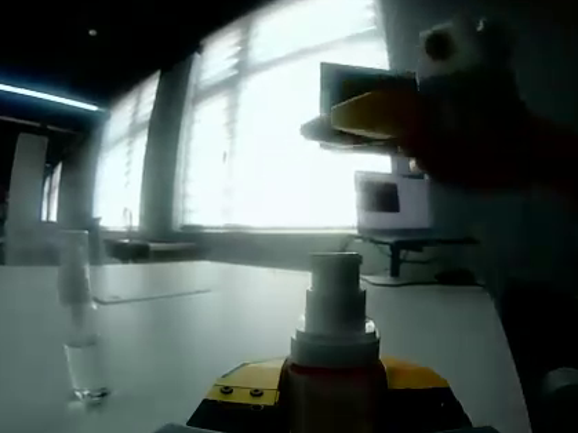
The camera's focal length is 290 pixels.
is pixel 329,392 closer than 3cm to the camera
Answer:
No.
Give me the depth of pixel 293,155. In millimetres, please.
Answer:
1721mm, roughly.
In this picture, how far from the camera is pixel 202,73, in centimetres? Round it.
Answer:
The depth is 242cm.
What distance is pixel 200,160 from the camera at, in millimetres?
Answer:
It's 2219mm away.
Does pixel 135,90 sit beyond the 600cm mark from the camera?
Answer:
No.
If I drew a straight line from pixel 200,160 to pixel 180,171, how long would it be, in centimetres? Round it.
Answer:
27cm or so.
